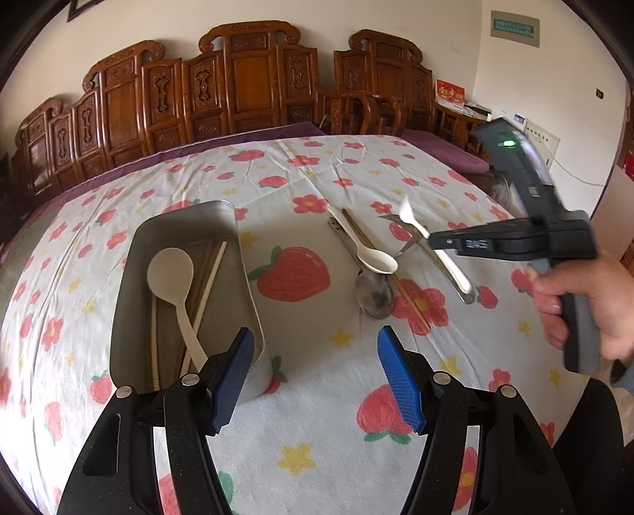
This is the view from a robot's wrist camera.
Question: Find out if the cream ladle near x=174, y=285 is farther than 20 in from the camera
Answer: Nope.

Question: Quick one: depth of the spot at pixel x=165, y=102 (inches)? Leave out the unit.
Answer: 32.2

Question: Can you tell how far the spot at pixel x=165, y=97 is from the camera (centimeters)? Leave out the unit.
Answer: 80.5

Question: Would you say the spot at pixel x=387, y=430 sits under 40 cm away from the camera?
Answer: Yep.

